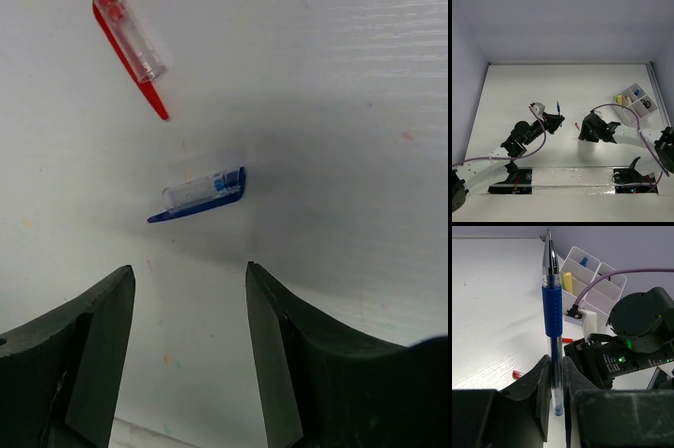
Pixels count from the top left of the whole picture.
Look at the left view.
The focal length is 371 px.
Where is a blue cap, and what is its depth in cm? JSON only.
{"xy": [203, 193], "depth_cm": 15.4}
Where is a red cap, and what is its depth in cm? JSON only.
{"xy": [131, 42], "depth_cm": 13.6}
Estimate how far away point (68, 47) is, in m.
0.148
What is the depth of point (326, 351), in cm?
6.5
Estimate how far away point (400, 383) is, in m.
0.042
